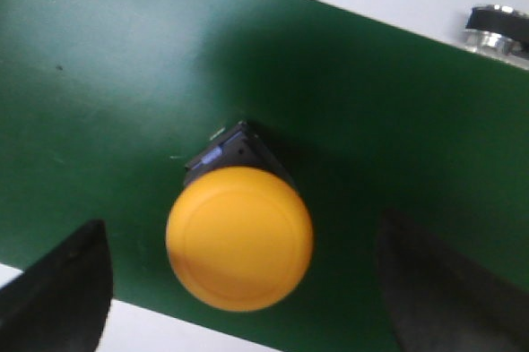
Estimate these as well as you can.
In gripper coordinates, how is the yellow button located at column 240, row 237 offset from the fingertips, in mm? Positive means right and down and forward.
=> [-2, -6, -4]
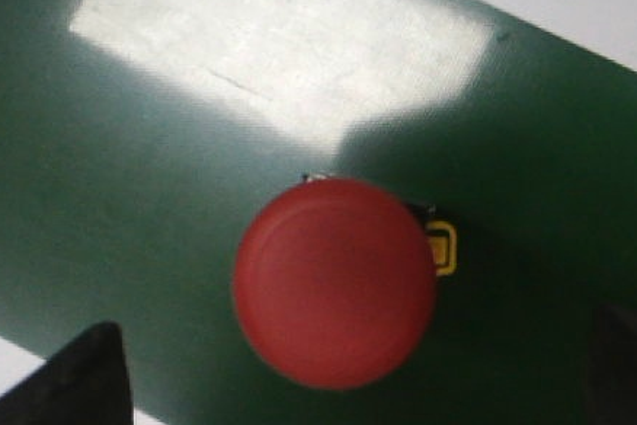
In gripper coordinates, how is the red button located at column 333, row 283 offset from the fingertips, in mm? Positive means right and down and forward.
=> [-5, -10, +12]
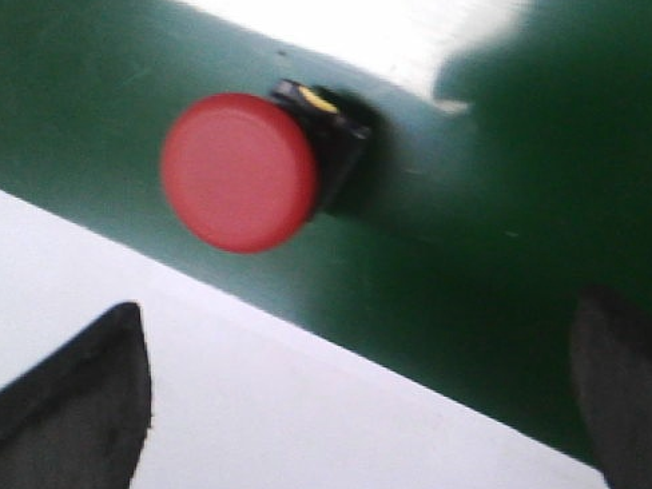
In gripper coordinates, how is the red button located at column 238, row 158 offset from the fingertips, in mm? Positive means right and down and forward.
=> [-28, -22, +39]
